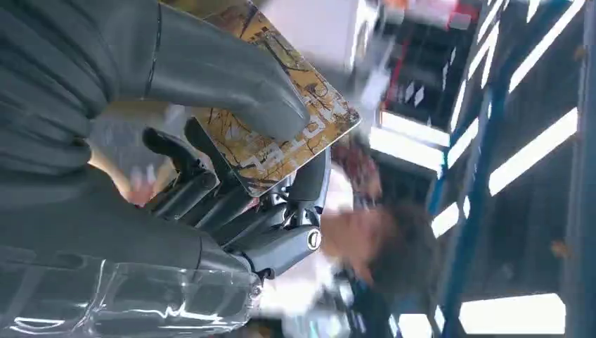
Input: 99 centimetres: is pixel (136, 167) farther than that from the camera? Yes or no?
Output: no
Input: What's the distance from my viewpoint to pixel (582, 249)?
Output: 183.8 centimetres or so.
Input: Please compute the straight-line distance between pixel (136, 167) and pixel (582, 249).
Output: Close to 244.7 centimetres.
